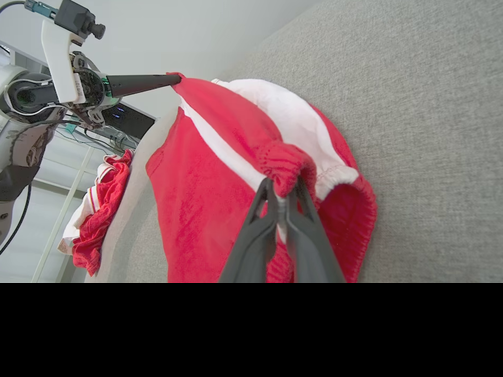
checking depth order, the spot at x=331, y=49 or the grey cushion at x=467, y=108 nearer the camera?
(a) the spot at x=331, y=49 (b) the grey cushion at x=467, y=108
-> (b) the grey cushion at x=467, y=108
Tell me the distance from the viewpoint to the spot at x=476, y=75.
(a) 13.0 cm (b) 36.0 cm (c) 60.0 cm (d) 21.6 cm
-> (a) 13.0 cm
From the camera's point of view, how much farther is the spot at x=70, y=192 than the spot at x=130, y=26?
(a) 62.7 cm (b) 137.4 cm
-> (b) 137.4 cm
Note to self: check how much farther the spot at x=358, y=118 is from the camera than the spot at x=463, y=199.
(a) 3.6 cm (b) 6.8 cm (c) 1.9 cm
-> (b) 6.8 cm
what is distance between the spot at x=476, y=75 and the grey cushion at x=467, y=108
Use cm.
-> 2.2 cm
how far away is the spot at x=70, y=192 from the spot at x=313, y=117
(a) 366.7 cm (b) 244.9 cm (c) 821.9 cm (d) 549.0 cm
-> (b) 244.9 cm
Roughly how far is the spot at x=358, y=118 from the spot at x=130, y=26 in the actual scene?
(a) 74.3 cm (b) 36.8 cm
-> (a) 74.3 cm
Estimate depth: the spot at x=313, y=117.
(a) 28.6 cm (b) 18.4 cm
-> (b) 18.4 cm
